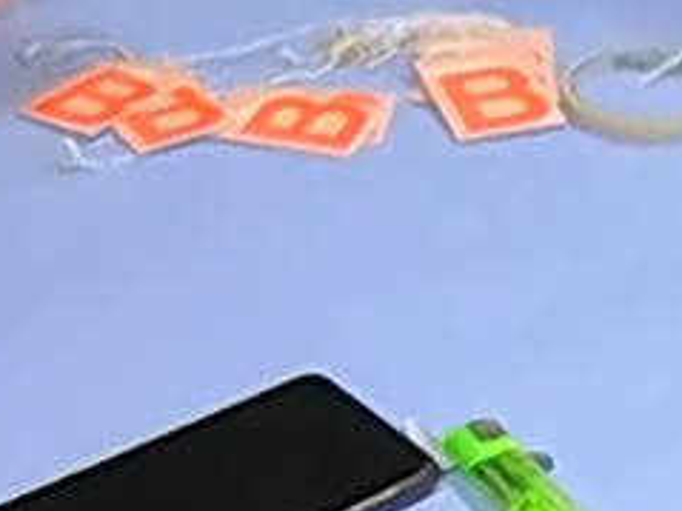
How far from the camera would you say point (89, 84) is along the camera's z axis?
2.942ft

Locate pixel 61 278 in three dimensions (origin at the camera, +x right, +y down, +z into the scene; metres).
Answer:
(-0.113, 0.009, 0.718)

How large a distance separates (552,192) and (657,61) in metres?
0.15

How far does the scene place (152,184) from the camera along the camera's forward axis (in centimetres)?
81.5

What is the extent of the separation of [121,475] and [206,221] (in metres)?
0.18

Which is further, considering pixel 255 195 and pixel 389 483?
pixel 255 195

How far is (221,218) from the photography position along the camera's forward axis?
77.9 centimetres

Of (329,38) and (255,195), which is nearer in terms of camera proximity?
(255,195)

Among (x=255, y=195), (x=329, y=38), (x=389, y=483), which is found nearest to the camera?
(x=389, y=483)

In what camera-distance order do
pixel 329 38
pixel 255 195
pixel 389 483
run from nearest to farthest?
pixel 389 483 < pixel 255 195 < pixel 329 38

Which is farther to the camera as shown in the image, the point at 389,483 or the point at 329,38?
the point at 329,38

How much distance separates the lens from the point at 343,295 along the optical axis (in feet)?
2.35

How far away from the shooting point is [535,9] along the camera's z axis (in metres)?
1.02

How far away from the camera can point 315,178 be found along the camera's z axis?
814 mm

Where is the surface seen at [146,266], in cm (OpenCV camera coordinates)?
(-8.0, 0.5, 72.9)

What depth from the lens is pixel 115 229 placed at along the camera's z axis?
0.76m

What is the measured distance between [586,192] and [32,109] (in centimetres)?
27.7

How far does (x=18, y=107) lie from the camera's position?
874 millimetres

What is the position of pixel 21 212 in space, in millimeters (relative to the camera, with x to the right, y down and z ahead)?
(-139, -18, 771)

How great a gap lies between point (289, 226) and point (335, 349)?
4.12 inches

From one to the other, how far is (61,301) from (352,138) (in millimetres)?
198

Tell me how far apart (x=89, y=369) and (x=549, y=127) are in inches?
11.66

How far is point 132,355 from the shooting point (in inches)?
25.93
